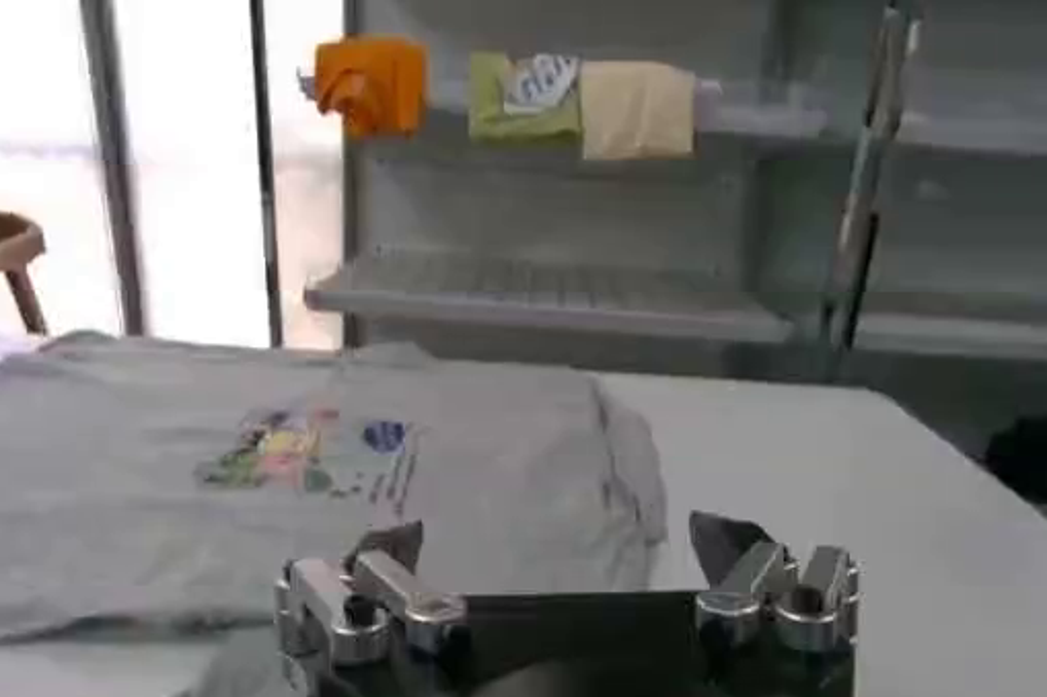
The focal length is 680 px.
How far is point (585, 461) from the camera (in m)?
0.529
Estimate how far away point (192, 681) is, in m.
0.299
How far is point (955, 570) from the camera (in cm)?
42.2
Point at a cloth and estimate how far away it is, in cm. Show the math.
Location: (634, 95)
Endpoints: (583, 111), (694, 111)
Apparent size = 694 - 583 = 111 px
Actual size ≈ 18.7 cm
Depth = focal length · actual size / apparent size = 680 · 18.7 / 111 = 114.6 cm
